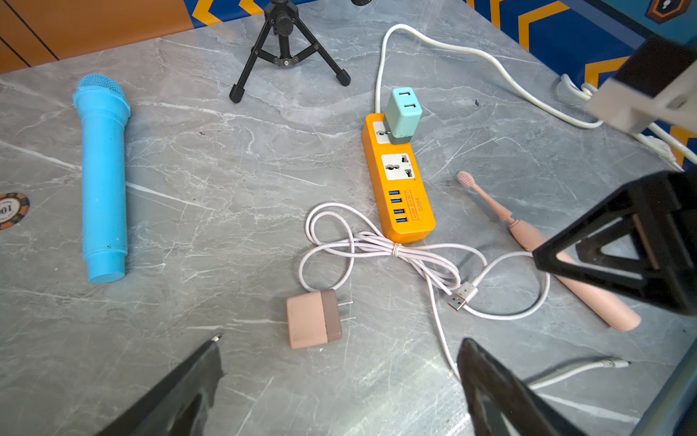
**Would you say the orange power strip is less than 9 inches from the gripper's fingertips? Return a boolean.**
true

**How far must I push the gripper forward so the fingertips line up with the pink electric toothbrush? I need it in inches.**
Approximately 5 inches.

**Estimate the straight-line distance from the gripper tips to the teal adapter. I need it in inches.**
Around 9 inches, I'd say.

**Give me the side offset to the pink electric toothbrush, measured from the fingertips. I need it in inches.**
It's 11 inches to the right.

